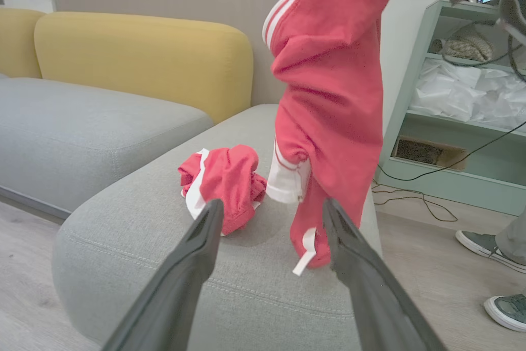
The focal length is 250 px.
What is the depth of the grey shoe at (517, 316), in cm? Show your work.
Actual size: about 10.1 cm
Edges: (516, 295), (519, 331)
Size in pixels = sqrt((519 - 516)^2 + (331 - 295)^2) = 36 px
Depth = focal length * actual size / size in pixels = 250 * 10.1 / 36 = 70.1 cm
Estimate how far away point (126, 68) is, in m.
1.178
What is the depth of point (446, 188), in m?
1.352
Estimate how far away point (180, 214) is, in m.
0.422
